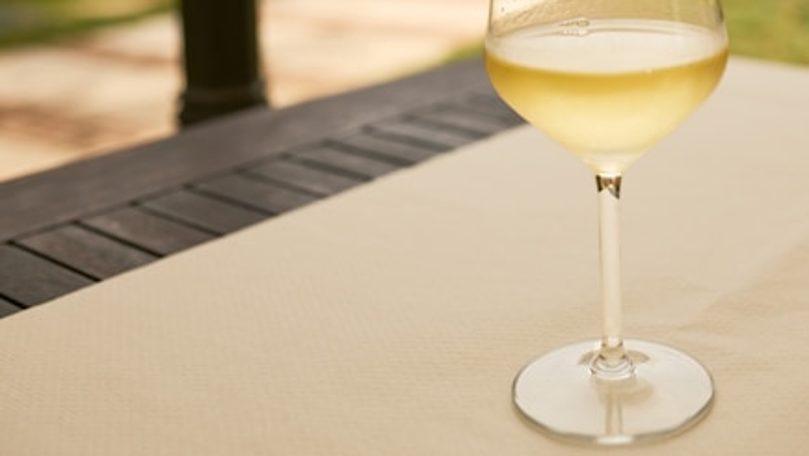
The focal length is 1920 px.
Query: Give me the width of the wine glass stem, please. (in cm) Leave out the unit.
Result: 0.7
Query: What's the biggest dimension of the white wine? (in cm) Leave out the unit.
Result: 8.3
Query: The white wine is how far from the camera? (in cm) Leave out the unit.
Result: 70.1
